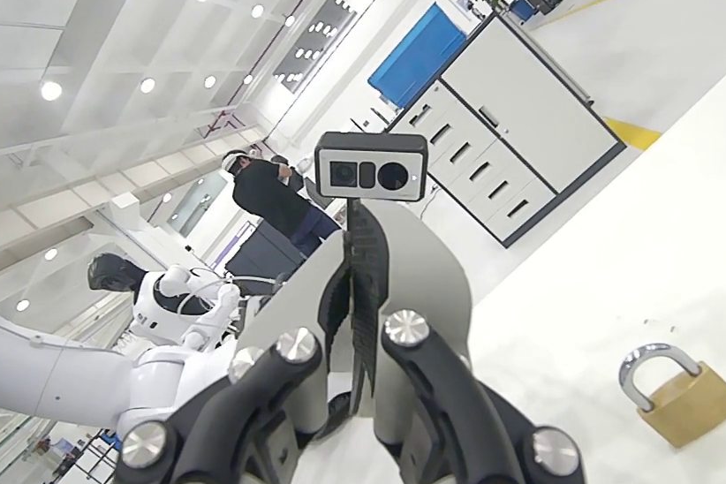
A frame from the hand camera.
Quick check: width of the padlock at (x=691, y=404)? A rough figure will do. The padlock at (x=691, y=404) has a width of 0.04m.
How long is the padlock at (x=691, y=404) physically? A rough figure will do. A ruler laid along the padlock at (x=691, y=404) would read about 0.06m.
what depth is the padlock at (x=691, y=404) at
A rough figure will do. The padlock at (x=691, y=404) has a depth from the camera of 0.22m.
